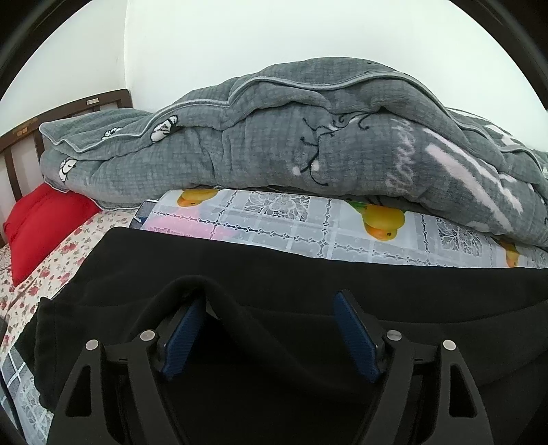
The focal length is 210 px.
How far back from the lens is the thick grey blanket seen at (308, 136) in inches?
9.6
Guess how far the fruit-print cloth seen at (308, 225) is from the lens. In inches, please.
8.9
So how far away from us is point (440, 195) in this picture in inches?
6.9
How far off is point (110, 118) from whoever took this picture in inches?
15.5
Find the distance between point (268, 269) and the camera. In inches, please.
7.2
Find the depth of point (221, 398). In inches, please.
3.8
